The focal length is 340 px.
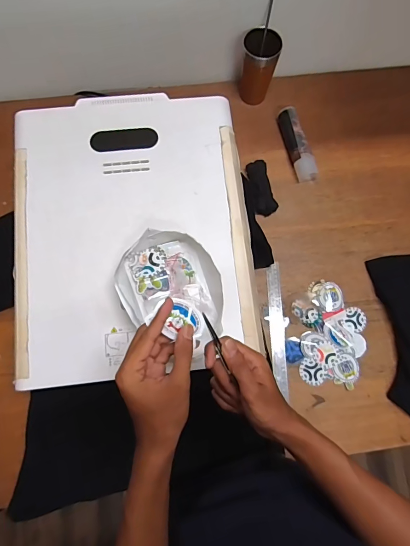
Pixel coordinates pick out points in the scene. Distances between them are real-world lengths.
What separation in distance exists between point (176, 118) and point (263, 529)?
65.0cm

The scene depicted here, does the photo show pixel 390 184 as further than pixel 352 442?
Yes

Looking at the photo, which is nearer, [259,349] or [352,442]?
[259,349]

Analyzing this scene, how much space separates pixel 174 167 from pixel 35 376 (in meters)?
0.424

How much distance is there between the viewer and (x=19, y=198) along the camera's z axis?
61.0 centimetres

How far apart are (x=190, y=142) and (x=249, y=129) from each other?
27.5 cm

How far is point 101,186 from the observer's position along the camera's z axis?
24.16 inches

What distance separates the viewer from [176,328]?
0.386 metres

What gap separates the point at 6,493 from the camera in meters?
0.655

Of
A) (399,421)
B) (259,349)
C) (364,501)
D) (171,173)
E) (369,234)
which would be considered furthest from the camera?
(369,234)

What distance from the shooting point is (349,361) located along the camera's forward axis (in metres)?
0.713

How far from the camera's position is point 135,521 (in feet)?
1.093

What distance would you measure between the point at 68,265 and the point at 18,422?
1.238ft

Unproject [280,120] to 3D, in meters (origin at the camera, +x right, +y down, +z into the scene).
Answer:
(0.182, -0.366, 0.830)

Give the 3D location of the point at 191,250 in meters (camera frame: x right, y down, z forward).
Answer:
(-0.022, -0.038, 0.584)

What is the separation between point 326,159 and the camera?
831 mm

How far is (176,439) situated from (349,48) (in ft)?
5.308

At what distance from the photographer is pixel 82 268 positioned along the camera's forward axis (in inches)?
22.94

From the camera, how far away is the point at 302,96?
85.7 cm

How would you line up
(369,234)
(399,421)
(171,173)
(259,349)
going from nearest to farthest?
1. (259,349)
2. (171,173)
3. (399,421)
4. (369,234)

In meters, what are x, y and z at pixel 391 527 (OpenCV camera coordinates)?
(0.198, 0.270, 0.357)

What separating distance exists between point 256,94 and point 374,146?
321 mm

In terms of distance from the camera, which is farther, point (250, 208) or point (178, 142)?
point (250, 208)
